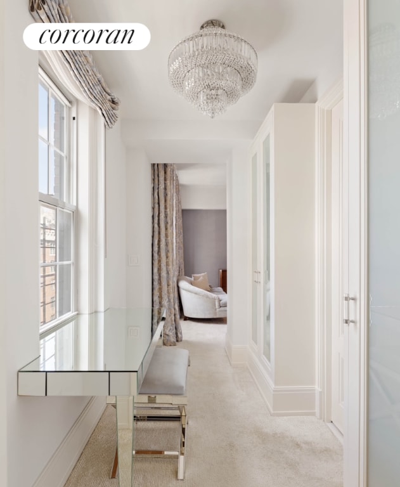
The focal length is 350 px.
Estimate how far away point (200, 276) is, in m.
6.543
